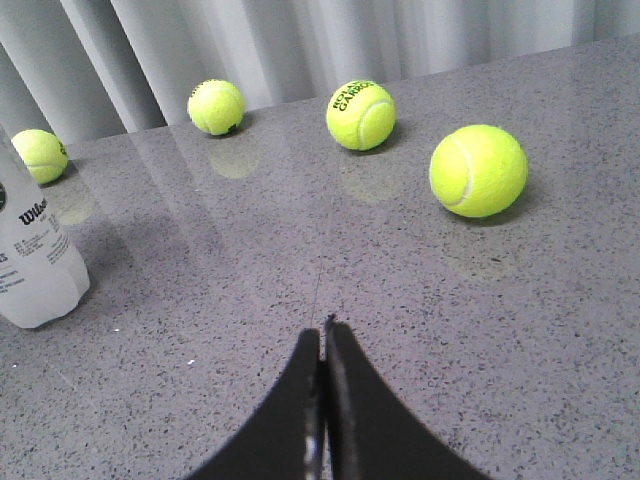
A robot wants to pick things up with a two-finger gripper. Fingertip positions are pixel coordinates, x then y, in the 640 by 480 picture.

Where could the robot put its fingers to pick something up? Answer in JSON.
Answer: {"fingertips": [[418, 182], [542, 163]]}

